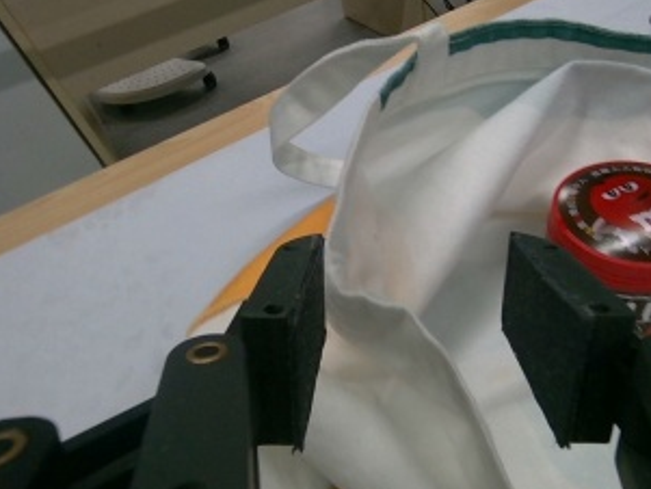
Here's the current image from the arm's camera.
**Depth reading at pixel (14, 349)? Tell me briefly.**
I'd say 311 mm.

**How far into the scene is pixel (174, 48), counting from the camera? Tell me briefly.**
It's roughly 1311 mm from the lens.

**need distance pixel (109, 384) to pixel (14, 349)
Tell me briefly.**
Roughly 82 mm.

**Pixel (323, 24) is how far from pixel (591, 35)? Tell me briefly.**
roughly 2020 mm

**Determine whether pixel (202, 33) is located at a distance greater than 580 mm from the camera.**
yep

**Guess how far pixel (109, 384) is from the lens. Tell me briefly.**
276 mm or so.

